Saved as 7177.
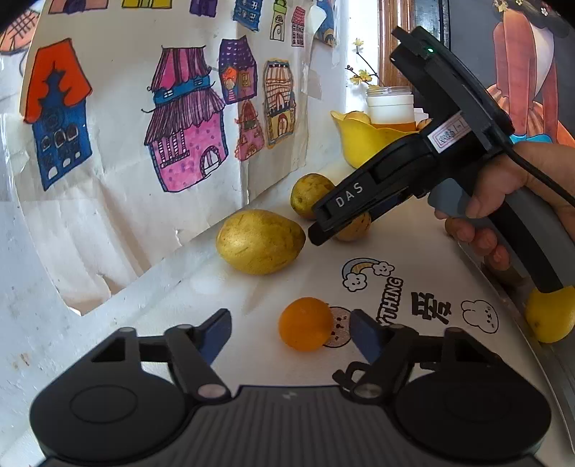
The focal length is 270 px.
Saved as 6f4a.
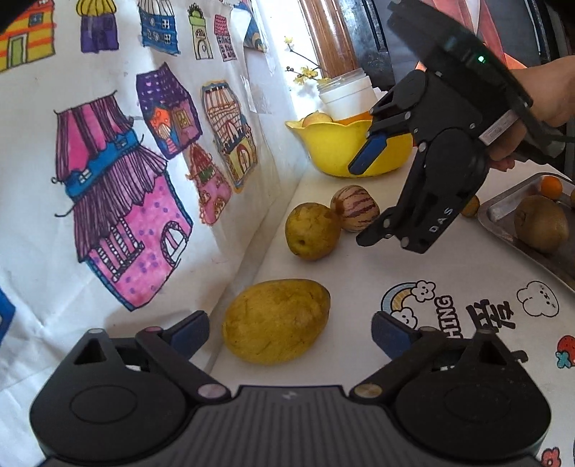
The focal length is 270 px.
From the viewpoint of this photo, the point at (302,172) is 44.6 cm away.
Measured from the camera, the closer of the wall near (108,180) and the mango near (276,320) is the wall.
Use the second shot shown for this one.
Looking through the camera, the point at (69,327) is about 8.1 cm away.
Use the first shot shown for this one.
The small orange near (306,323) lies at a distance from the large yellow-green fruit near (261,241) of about 7.3 cm.
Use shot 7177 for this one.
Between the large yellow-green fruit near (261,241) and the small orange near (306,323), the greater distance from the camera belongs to the large yellow-green fruit.
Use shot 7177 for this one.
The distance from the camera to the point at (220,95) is 19.0 cm.
